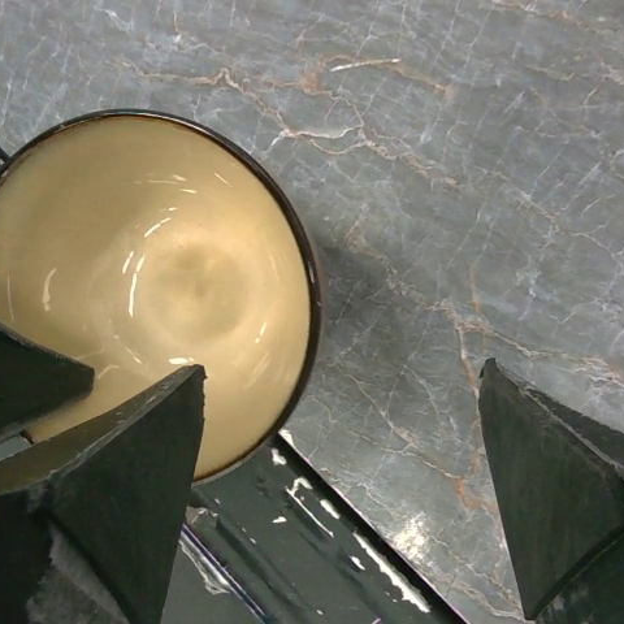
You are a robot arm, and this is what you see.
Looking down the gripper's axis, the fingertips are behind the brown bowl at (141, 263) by 82 millimetres.
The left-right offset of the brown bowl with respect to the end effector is 84 millimetres left.
